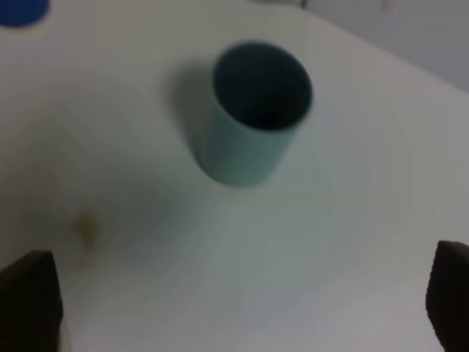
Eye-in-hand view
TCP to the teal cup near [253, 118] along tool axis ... 23.8 centimetres
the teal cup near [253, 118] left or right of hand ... right
